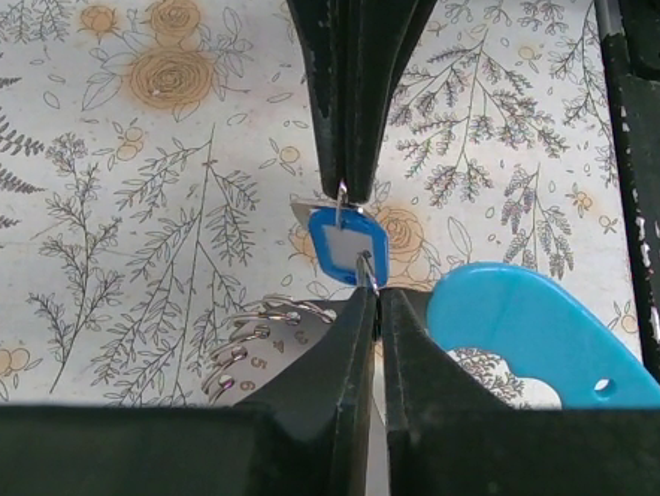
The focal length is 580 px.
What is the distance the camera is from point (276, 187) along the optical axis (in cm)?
27.8

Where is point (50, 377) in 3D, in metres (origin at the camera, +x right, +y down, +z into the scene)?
(-0.110, 0.051, 0.242)

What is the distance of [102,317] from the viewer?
252 millimetres

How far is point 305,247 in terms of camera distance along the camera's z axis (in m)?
0.265

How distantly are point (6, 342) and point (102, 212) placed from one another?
6.5cm

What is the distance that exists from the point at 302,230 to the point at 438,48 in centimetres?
13.3

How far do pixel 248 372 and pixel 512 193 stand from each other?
6.72 inches

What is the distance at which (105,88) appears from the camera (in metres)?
0.299

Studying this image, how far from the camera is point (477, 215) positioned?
0.273 meters

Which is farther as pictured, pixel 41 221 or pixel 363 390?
pixel 41 221

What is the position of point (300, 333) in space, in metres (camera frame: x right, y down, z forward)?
(-0.008, 0.023, 0.161)

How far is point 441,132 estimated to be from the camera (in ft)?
0.957

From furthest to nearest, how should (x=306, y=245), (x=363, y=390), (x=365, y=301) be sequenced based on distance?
(x=306, y=245) > (x=365, y=301) > (x=363, y=390)

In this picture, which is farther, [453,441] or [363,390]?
[363,390]

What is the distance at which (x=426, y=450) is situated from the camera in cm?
3.7

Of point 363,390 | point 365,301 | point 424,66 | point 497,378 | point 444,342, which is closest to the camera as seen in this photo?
point 363,390

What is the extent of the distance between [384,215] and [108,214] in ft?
0.409

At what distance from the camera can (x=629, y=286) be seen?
25.9cm

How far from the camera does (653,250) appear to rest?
265mm

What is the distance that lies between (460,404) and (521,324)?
8.4cm

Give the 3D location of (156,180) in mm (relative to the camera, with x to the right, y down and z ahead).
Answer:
(-80, -32, 279)

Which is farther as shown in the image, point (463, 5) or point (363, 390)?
point (463, 5)
